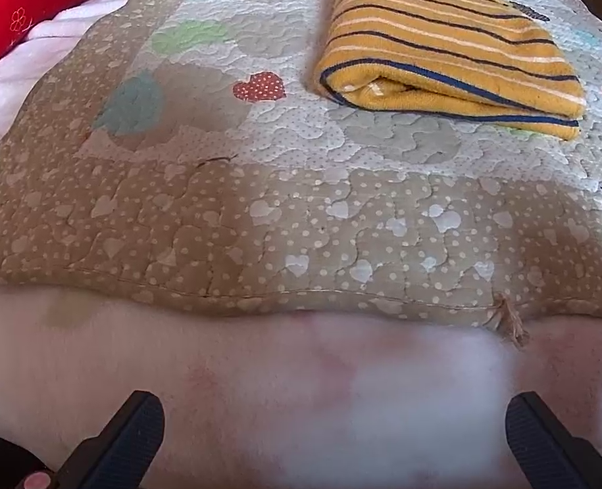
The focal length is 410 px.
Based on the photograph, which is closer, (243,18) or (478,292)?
(478,292)

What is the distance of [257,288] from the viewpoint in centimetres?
18.4

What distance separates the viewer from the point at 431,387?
165 millimetres

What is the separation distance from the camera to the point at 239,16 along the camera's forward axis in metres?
0.401

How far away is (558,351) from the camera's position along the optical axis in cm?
17.1

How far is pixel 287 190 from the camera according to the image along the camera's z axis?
0.222 metres

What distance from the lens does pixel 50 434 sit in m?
0.153

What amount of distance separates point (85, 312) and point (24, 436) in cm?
7.5

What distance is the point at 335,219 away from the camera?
0.208 m

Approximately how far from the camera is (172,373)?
0.544 ft

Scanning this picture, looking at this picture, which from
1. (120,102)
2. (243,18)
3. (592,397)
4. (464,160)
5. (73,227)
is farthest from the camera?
(243,18)

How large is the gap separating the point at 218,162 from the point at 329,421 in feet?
0.522

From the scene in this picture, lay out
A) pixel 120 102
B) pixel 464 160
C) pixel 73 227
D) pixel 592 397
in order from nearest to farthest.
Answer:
pixel 592 397, pixel 73 227, pixel 464 160, pixel 120 102

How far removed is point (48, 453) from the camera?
0.499 feet

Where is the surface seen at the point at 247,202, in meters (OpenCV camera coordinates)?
(-0.029, -0.023, 0.216)

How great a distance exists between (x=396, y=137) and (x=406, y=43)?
0.077m

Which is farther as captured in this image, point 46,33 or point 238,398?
point 46,33

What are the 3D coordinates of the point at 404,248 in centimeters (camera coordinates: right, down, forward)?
(5.1, 0.1, 19.6)

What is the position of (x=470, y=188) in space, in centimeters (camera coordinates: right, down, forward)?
(10.0, -3.5, 22.6)

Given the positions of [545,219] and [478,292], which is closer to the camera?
[478,292]

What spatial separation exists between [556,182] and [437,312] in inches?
5.70

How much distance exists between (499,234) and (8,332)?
270 mm

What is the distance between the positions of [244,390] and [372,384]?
0.182 feet
